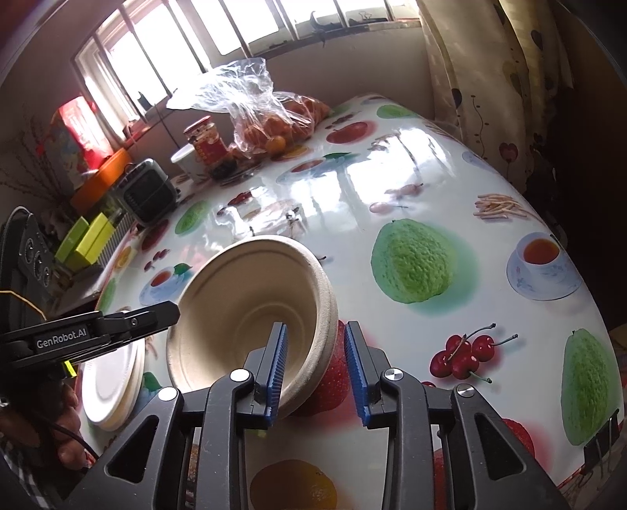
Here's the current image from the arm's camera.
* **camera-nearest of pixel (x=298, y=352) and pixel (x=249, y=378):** pixel (x=249, y=378)
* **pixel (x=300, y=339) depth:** 16.6 centimeters
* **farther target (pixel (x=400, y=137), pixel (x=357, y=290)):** pixel (x=400, y=137)
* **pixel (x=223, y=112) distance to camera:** 42.2 centimeters
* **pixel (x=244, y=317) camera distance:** 19.0 centimeters
